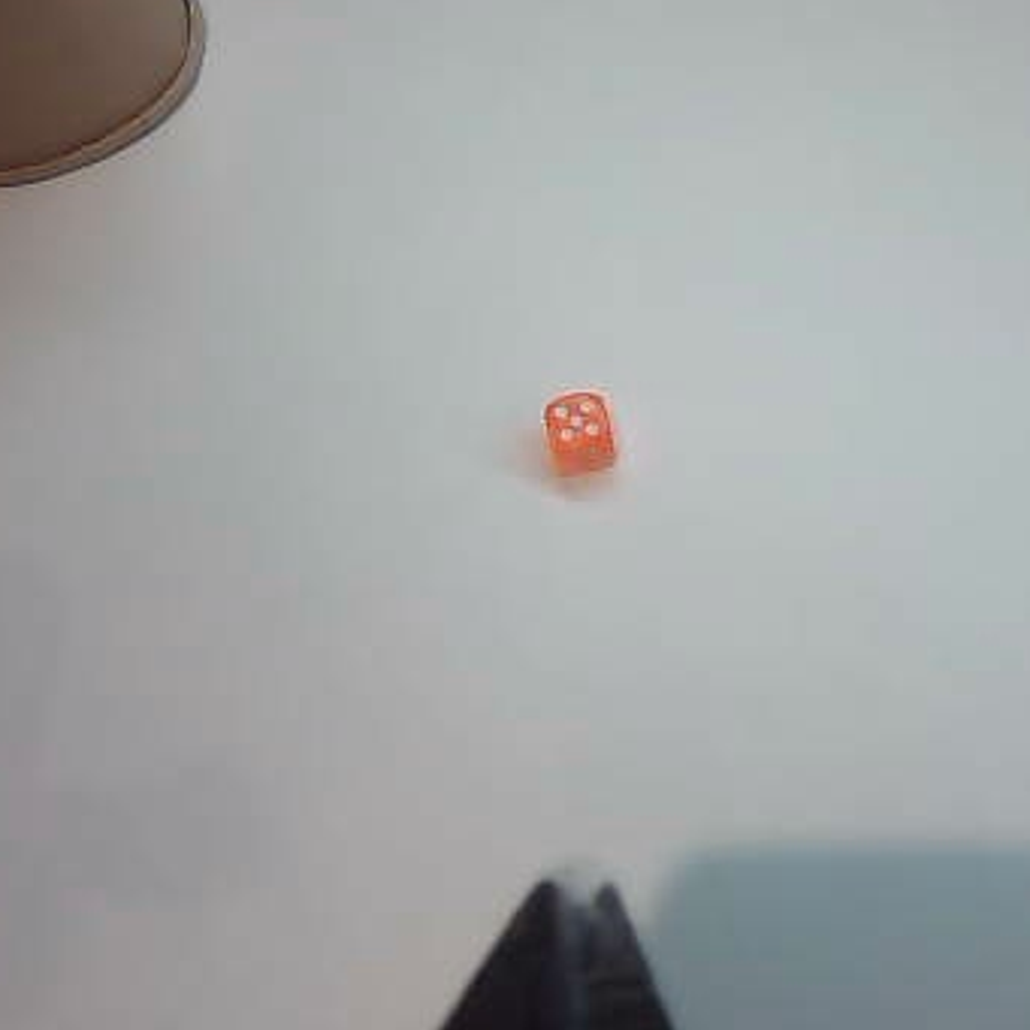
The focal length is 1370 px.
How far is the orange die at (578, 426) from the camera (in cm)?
26.3
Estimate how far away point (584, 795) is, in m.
0.240
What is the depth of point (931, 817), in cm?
23.8
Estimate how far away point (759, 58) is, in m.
0.318
